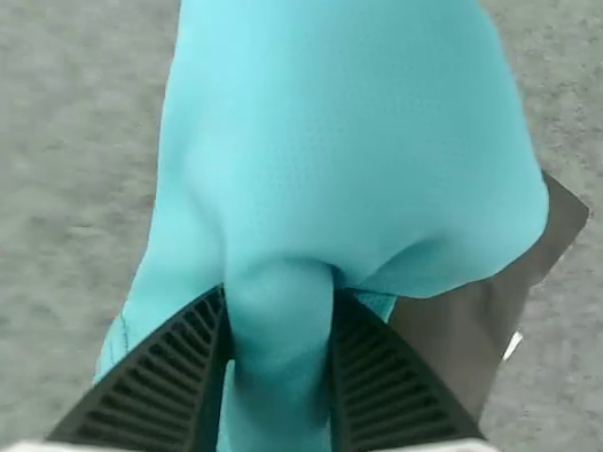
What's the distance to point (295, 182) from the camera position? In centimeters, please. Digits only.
10.3
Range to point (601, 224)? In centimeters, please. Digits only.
33.3
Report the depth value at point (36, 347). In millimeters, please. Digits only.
274
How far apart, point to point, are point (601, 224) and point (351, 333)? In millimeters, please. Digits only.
290
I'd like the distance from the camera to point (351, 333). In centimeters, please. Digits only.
11.0
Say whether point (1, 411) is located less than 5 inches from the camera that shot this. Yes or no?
no
